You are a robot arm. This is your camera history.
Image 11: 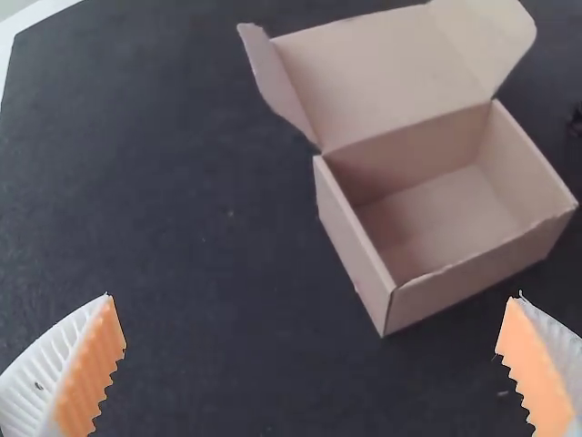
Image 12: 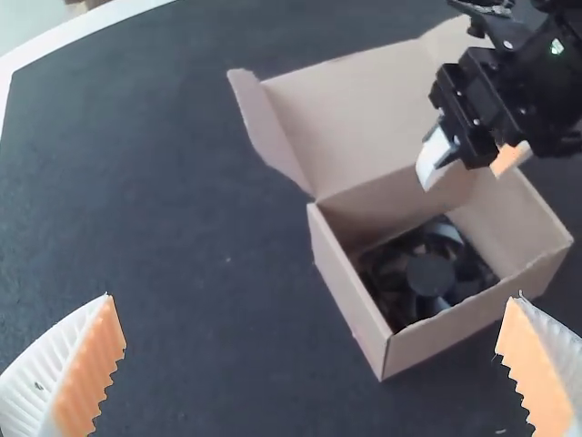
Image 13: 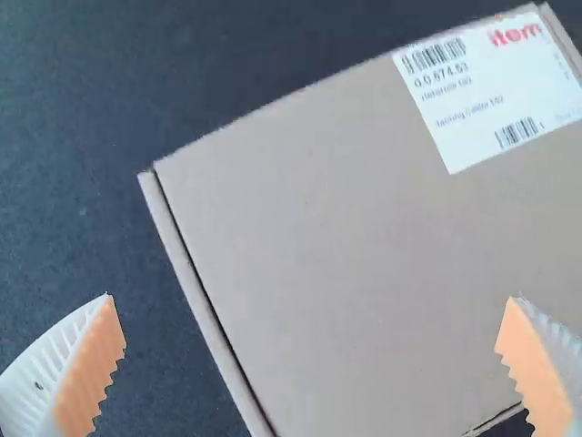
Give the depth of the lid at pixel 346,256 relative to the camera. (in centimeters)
15.7cm

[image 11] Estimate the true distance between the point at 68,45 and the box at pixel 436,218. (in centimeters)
61.7cm

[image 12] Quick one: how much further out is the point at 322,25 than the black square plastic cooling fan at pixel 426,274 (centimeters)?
31.2cm

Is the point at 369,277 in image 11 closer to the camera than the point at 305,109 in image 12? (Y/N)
Y

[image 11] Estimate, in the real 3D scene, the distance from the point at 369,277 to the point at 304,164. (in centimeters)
17.3cm

